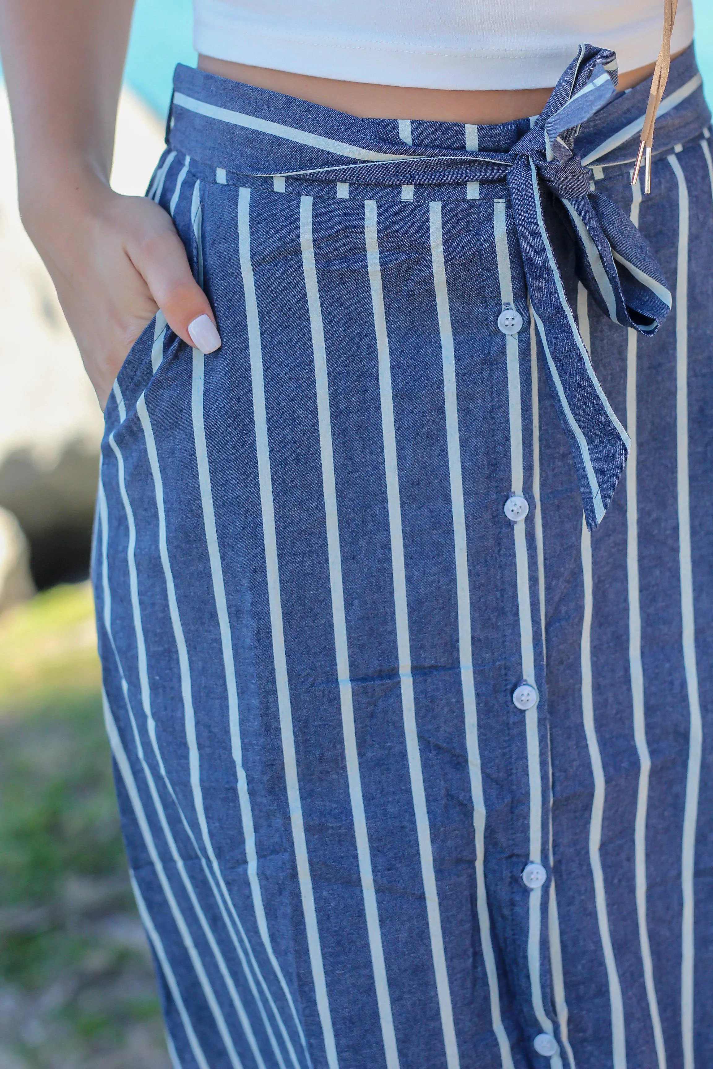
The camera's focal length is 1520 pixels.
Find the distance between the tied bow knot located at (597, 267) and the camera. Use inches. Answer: Around 31.9 inches
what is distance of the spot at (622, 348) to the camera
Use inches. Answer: Around 33.0 inches
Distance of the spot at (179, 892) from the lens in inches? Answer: Around 36.1 inches
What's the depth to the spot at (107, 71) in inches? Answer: Around 35.9 inches
